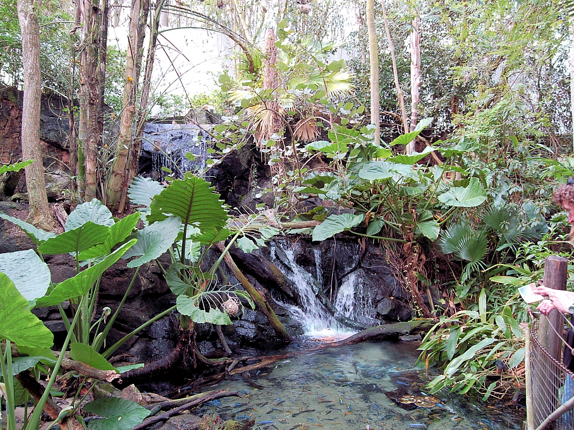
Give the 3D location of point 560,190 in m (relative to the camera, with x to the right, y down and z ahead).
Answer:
(1.24, -0.11, 1.91)

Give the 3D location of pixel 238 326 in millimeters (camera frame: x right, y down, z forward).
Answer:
(-600, 1378, 5127)

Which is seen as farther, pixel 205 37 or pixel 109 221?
pixel 205 37

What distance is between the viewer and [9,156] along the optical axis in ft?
22.9

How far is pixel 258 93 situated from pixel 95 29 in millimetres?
2293

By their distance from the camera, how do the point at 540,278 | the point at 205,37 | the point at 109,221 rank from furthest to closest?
the point at 205,37, the point at 540,278, the point at 109,221

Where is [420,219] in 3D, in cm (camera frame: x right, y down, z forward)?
(160, 5, 504)

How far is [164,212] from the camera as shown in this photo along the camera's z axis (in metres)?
2.84

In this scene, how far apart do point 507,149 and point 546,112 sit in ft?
11.4

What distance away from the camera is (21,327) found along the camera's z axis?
4.66 feet

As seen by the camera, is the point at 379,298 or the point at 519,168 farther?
the point at 379,298

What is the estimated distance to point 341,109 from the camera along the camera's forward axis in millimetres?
5229

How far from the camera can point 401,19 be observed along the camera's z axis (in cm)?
895

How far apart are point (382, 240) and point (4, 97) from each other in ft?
22.3

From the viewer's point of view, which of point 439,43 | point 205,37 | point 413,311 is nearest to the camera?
point 413,311

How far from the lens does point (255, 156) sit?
9001 mm

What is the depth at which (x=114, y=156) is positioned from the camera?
410cm

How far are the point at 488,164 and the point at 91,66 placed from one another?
14.6 feet

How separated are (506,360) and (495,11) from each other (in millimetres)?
5316

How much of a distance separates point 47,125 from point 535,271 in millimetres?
7909

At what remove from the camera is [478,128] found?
527cm

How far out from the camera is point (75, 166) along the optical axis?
3.91 meters

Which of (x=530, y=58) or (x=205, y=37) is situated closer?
(x=530, y=58)
